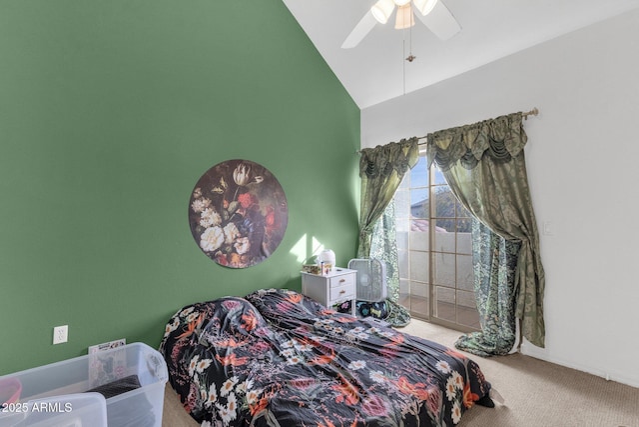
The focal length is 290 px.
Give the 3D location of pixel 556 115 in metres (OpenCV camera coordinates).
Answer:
(2.05, -0.84, 2.51)

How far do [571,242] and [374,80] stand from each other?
2.66m

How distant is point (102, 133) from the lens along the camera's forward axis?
2152mm

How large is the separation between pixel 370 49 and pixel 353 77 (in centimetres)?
46

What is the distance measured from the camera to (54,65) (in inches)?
78.1

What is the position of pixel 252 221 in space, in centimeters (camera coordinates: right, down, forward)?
(-68, 8, 292)

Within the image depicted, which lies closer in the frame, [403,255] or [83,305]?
[83,305]

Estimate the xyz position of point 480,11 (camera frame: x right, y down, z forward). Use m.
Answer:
(1.43, -1.79, 2.58)

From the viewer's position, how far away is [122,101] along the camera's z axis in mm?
2240

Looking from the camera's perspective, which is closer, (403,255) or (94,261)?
(94,261)

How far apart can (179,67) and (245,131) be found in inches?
29.9

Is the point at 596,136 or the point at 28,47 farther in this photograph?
the point at 596,136

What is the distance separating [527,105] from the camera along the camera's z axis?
2.66 metres

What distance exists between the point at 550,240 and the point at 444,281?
1131mm

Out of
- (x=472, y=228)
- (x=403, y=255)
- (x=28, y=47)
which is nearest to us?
(x=28, y=47)

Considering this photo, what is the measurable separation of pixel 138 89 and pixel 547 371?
4037 mm

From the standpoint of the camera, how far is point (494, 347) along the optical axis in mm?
2686

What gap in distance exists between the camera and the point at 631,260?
2186mm

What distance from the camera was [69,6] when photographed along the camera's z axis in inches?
80.7

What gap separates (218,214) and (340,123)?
2.06 meters

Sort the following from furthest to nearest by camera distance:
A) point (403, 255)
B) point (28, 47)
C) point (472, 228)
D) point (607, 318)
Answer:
point (403, 255) → point (472, 228) → point (607, 318) → point (28, 47)

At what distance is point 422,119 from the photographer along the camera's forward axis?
3.43m

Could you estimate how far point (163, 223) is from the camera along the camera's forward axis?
2414 mm
